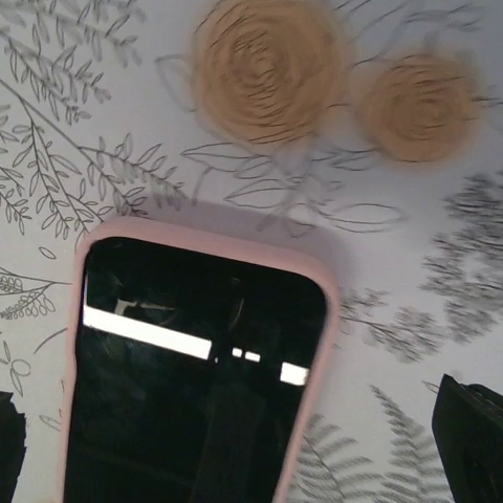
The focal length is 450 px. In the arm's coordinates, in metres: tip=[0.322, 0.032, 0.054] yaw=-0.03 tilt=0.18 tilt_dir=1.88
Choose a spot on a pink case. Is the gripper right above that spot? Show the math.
Pink case: pixel (144, 230)
Where the gripper would land: (246, 341)
Gap right in the image ≈ -0.027 m
Gap up in the image ≈ 0.032 m
Image right, in the arm's axes = (cos(yaw), sin(yaw)) = (cos(-0.03), sin(-0.03)) = (1.000, -0.030)
Image up, in the arm's axes = (-sin(yaw), cos(yaw)) = (0.030, 1.000)
Move = gap right · image right + gap up · image up = -0.027 · (1.000, -0.030) + 0.032 · (0.030, 1.000) = (-0.026, 0.033) m
Target = tip + move = (0.322, 0.032) + (-0.026, 0.033) = (0.296, 0.065) m
Distance to move = √((-0.026)² + 0.033²) = 0.042 m
Lined up (within 0.02 m)? 0.042 ≥ 0.02, so no
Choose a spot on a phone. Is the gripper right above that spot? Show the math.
Phone: pixel (202, 330)
Where the gripper would land: (246, 341)
Gap right in the image ≈ -0.012 m
Gap up in the image ≈ 0.004 m
Image right, in the arm's axes = (cos(yaw), sin(yaw)) = (cos(-0.03), sin(-0.03)) = (1.000, -0.030)
Image up, in the arm's axes = (-sin(yaw), cos(yaw)) = (0.030, 1.000)
Move = gap right · image right + gap up · image up = -0.012 · (1.000, -0.030) + 0.004 · (0.030, 1.000) = (-0.012, 0.004) m
Target = tip + move = (0.322, 0.032) + (-0.012, 0.004) = (0.310, 0.036) m
Distance to move = √((-0.012)² + 0.004²) = 0.013 m
Lined up (within 0.02 m)? 0.013 < 0.02, so yes
